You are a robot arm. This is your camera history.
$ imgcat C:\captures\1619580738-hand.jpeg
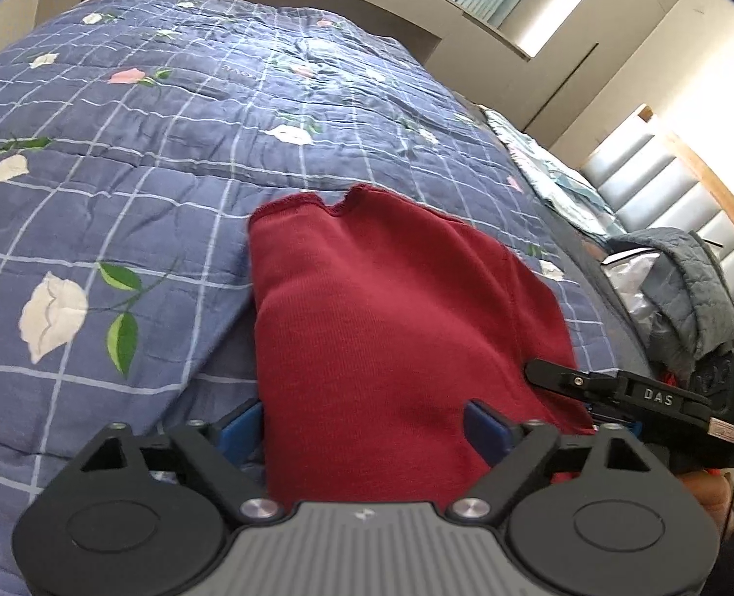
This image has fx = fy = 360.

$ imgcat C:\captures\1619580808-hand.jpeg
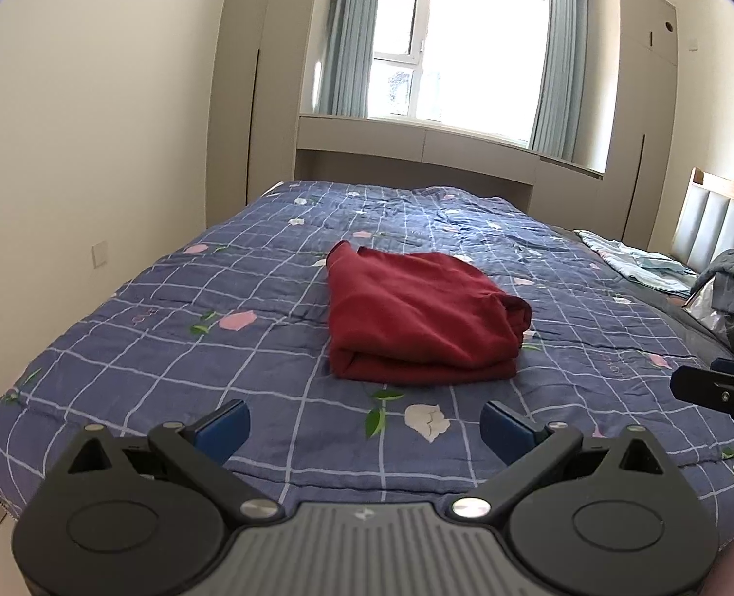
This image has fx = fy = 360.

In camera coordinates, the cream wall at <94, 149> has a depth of 96.9 cm.
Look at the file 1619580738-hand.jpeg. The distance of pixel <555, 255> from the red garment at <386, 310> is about 42.4 cm.
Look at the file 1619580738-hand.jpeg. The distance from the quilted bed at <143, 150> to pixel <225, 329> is 18.7 cm.
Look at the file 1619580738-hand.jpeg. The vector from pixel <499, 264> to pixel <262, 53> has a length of 54.9 cm.
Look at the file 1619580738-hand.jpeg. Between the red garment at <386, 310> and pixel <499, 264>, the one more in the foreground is the red garment at <386, 310>.
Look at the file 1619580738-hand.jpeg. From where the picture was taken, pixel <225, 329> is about 19.0 cm away.
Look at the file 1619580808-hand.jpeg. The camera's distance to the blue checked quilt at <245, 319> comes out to 40.4 cm.
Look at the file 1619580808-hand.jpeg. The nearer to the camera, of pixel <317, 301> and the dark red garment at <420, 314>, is the dark red garment at <420, 314>.
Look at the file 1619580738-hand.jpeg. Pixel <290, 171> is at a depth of 30.8 cm.
